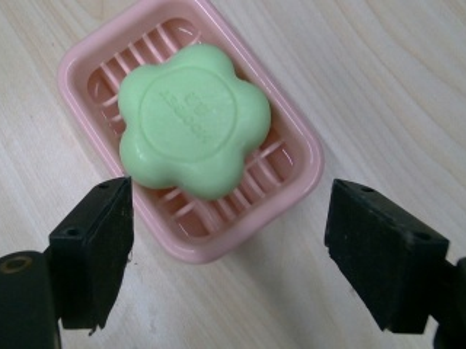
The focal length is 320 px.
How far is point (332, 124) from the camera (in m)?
0.173
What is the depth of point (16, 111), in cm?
18.4
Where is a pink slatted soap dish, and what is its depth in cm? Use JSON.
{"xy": [299, 150], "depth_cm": 14.2}
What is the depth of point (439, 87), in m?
0.170
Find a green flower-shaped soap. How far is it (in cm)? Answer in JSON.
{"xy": [195, 119], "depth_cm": 12.5}
